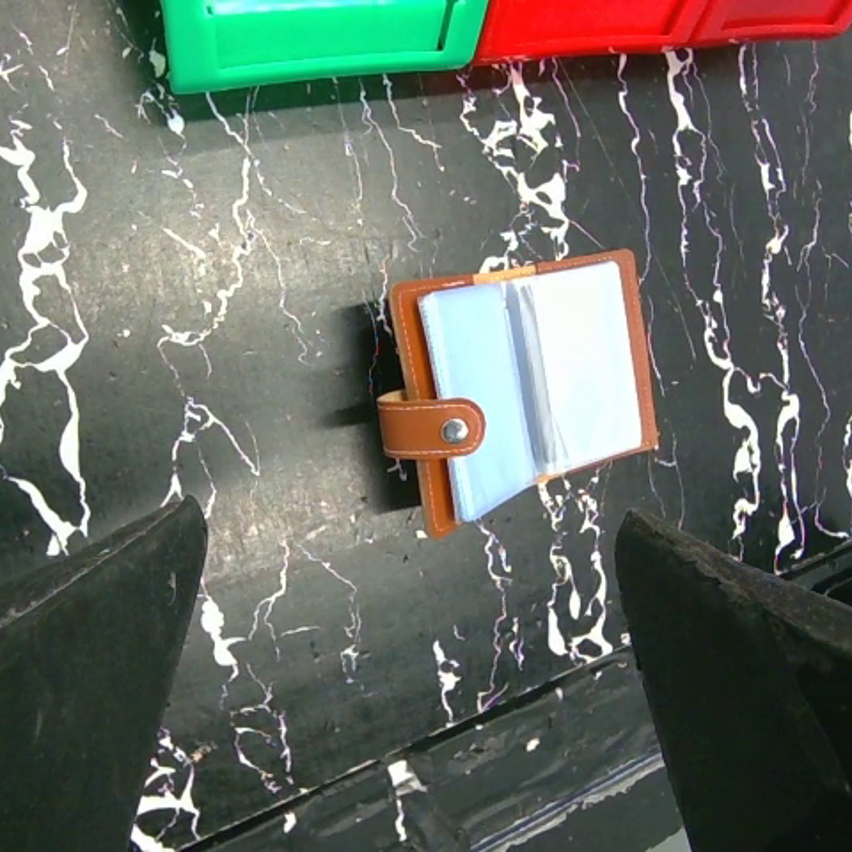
Must the end effector translate rightward to align with the green bin at (322,34)?
Answer:
no
How far would the fingers have to move in a straight line to touch the card holder at (526,382)? Use inches. Roughly is fine. Write numbers in words.
Answer:
seven inches
How far forward is the green bin at (322,34), measured from the fingertips along where the gripper points? Use inches. Roughly is fine. Write numbers in words.
Answer:
seven inches
